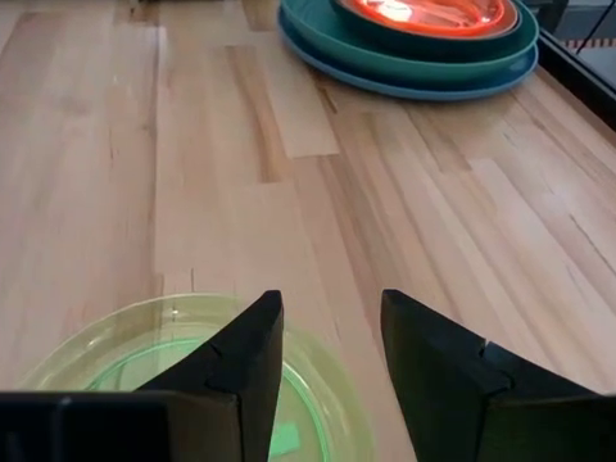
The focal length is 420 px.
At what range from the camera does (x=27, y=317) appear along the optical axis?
20.8 cm

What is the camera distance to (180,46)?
0.402 meters

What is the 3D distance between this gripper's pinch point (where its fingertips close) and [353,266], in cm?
14.0

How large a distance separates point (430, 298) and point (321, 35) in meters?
0.240

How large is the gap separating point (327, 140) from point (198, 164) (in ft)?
0.332

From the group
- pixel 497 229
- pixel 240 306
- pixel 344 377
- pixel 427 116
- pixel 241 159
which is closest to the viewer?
pixel 344 377

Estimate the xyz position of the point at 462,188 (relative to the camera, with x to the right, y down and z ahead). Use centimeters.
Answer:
(11.2, -3.1, 30.3)

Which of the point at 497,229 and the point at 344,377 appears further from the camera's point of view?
the point at 497,229

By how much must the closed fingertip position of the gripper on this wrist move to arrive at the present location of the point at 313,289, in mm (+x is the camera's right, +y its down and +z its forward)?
(-5, 14, 125)

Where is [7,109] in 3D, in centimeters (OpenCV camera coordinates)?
(-23.5, -9.5, 31.7)

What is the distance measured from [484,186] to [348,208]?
107mm

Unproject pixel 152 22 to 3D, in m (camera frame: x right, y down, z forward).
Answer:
(-0.163, -0.218, 0.430)

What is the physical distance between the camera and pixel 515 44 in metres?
0.383

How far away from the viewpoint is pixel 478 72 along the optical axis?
35.3 cm

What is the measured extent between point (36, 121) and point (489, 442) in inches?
14.25

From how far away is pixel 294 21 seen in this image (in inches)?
14.78

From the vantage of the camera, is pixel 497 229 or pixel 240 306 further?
pixel 497 229

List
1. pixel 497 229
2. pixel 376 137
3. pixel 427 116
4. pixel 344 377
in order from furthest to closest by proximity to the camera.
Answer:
pixel 427 116
pixel 376 137
pixel 497 229
pixel 344 377

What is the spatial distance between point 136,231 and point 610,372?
27.5 centimetres

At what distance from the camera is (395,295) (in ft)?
0.339

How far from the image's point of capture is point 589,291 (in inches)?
9.89

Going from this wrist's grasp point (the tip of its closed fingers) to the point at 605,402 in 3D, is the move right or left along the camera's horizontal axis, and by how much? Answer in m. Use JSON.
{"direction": "right", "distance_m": 0.021}

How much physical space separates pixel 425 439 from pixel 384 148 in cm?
26.9

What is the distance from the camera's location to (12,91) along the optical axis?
1.091ft

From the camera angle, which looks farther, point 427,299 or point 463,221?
point 463,221

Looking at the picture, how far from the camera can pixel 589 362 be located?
221mm

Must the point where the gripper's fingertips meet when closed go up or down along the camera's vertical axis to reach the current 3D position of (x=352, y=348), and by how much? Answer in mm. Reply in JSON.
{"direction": "down", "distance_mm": 41}
